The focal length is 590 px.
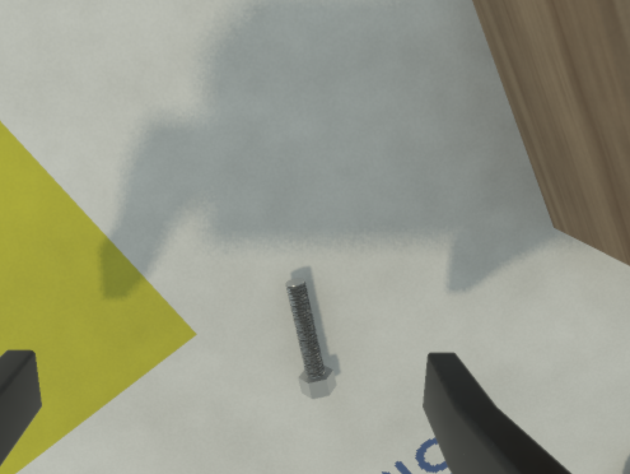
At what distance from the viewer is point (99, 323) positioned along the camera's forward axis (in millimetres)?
171

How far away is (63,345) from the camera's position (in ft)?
0.56

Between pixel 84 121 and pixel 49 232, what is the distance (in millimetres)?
33

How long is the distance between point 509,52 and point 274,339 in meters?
0.10

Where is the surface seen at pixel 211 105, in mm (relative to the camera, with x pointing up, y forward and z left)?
(35, 158, 28)

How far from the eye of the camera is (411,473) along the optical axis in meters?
0.19

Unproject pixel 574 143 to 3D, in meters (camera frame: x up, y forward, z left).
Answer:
(0.022, 0.140, -0.060)

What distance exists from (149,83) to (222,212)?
1.54 inches

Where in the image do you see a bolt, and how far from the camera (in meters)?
[308,342], 0.171 meters

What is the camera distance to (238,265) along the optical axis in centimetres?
17.0

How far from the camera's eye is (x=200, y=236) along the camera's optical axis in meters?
0.17

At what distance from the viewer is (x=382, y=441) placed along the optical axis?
0.19 meters

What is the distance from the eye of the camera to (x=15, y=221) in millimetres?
161

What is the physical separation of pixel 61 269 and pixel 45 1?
71 millimetres

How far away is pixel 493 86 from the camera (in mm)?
164

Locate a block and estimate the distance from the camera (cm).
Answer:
(605, 89), 11.7 cm
